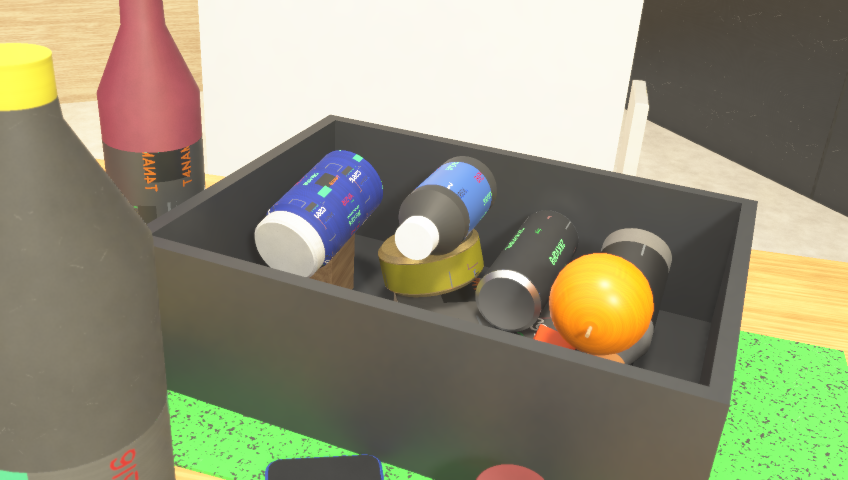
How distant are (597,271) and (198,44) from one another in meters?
3.235

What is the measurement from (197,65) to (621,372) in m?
3.328

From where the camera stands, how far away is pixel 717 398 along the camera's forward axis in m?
0.463

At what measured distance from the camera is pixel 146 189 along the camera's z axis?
0.653 m

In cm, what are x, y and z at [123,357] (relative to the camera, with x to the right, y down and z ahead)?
(-11.9, 4.7, 33.7)

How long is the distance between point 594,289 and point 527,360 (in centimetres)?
7.7

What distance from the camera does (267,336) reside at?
1.863 feet

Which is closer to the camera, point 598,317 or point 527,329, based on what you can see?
point 598,317

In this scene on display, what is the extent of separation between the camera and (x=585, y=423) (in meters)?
0.499

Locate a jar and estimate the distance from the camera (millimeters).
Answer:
[319, 214], 651 millimeters

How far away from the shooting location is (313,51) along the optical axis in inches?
68.33

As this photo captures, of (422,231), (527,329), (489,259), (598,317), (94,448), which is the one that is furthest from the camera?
(489,259)

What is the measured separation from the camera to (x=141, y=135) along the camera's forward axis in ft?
2.077

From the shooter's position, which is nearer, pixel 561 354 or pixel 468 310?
pixel 561 354

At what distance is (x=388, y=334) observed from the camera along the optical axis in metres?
0.528

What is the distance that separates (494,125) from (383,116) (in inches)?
9.13

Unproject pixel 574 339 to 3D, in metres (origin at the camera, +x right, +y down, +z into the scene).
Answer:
(0.099, 0.065, 0.557)

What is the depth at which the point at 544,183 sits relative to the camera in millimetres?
762
